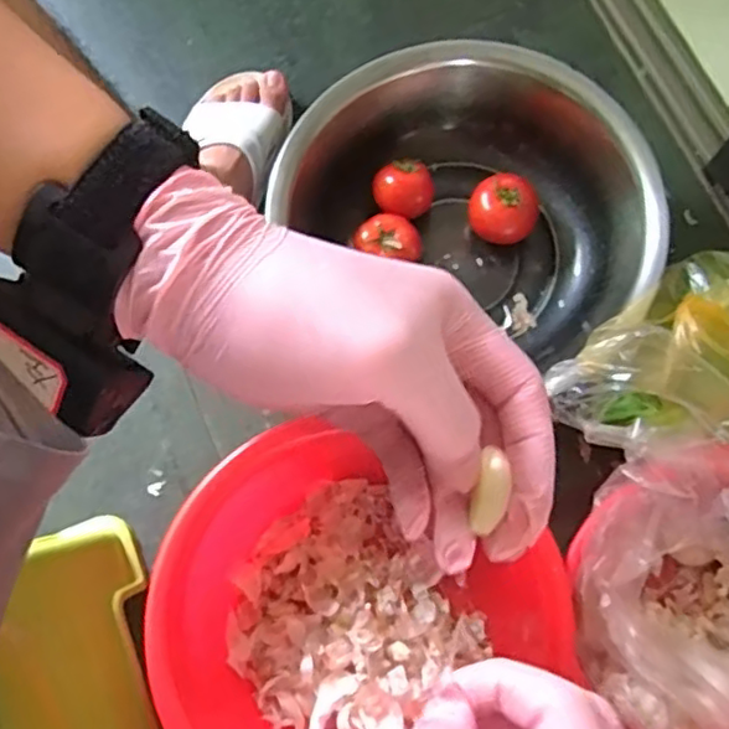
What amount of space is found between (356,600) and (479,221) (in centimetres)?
40.3

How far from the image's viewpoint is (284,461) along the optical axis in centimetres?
65.6

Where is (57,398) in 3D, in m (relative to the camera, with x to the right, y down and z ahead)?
(-0.108, 0.012, 0.258)

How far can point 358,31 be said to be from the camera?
0.873m

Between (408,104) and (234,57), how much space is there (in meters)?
0.245

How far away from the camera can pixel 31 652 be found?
532 millimetres

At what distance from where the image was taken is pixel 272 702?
0.678 metres

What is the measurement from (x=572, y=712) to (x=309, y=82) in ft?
2.628

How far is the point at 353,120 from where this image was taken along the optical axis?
0.764 m

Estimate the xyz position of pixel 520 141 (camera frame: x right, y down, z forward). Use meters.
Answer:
(0.170, -0.244, 0.800)

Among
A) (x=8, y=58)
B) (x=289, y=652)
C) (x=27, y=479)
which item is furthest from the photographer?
(x=289, y=652)

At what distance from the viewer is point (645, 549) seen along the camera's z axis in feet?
1.990

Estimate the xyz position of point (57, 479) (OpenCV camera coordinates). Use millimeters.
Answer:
(-182, 68, 433)

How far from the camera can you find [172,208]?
22.4 cm

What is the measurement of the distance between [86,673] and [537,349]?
0.503 meters

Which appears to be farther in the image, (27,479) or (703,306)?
(703,306)

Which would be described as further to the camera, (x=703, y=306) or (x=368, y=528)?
(x=368, y=528)

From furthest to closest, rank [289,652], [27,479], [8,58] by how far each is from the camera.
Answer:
[289,652] → [27,479] → [8,58]

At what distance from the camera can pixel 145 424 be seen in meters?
0.786

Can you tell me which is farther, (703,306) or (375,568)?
(375,568)

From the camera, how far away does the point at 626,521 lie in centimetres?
64.0

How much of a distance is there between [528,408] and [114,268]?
0.145m

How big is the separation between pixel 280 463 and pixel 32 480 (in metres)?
0.265
